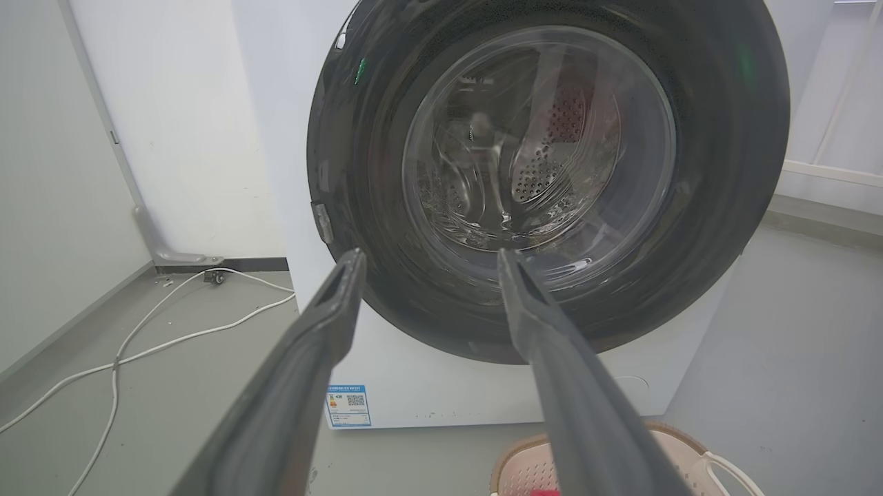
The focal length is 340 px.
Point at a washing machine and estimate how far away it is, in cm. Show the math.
Location: (550, 128)
Endpoints: (279, 214), (762, 214)
Size in pixels = 762 - 279 = 483 px
Real size ≈ 55.6 cm
Distance from the camera = focal length * real size / size in pixels = 340 * 55.6 / 483 = 39.1 cm
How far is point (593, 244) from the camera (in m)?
0.454
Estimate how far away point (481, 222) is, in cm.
48.2
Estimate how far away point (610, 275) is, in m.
0.434
